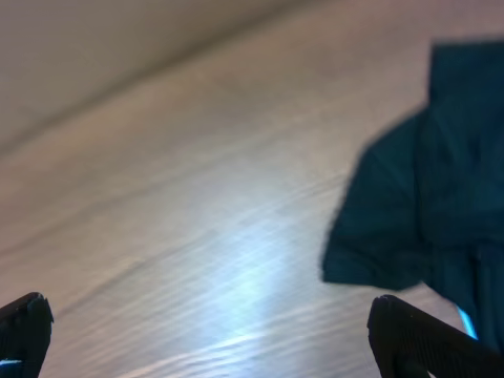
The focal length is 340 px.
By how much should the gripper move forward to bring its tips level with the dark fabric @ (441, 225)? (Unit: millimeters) 240 millimeters
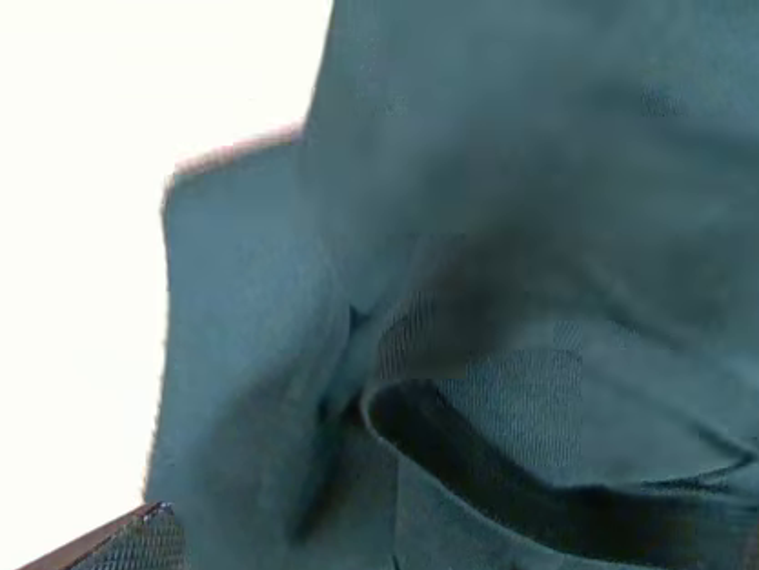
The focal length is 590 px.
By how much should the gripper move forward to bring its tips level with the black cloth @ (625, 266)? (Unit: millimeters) 100 millimeters
